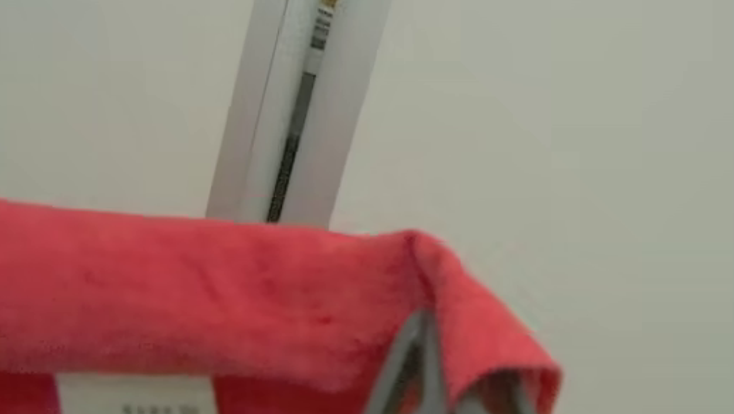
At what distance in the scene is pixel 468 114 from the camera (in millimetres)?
455

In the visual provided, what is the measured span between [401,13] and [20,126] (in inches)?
10.13

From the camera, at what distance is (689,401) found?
44.4 centimetres

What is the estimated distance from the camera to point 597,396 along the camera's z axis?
452 mm

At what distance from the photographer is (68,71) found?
0.481 meters

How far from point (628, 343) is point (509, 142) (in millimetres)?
158

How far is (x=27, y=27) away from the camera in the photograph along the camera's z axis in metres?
0.482

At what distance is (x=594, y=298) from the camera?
0.450 m

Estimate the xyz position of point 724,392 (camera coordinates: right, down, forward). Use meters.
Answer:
(0.246, 0.125, 0.441)

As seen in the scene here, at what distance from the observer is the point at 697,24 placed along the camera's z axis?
0.433 metres

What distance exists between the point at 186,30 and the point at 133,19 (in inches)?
1.31

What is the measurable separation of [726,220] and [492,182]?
0.516ft

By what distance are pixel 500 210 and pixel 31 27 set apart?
0.320m

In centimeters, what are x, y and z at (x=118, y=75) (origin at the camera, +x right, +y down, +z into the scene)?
(-15.6, -8.2, 47.7)

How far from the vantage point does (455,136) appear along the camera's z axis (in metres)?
0.457

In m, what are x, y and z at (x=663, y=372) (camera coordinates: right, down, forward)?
(0.203, 0.111, 0.445)

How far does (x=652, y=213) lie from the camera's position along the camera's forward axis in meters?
0.442

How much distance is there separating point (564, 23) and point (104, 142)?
0.306m
